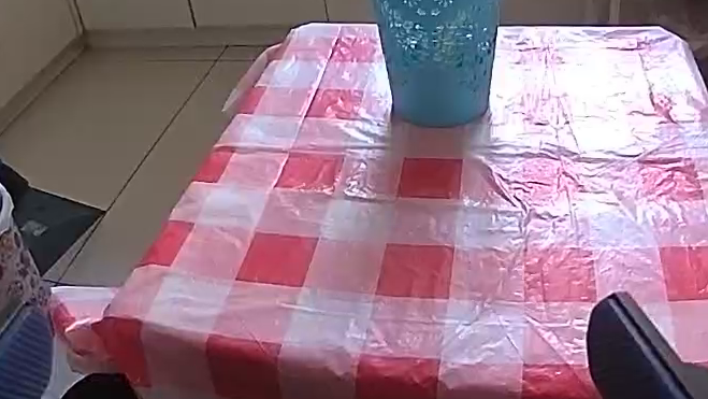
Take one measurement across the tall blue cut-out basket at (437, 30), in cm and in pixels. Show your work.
Physical size ≈ 11.1 cm
Opposite edges: (377, 23), (495, 38)
Size in pixels = √((495 − 377)² + (38 − 23)²) = 119 px
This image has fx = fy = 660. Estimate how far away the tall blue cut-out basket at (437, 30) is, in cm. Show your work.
Distance from the camera = focal length × physical size ÷ size in pixels = 660 × 11.1 ÷ 119 = 61.6 cm
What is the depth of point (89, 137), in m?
1.49
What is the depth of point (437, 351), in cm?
42.4
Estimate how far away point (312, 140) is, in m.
0.65
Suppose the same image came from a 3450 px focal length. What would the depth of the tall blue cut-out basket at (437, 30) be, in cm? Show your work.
Distance from the camera = focal length × physical size ÷ size in pixels = 3450 × 11.1 ÷ 119 = 321.8 cm
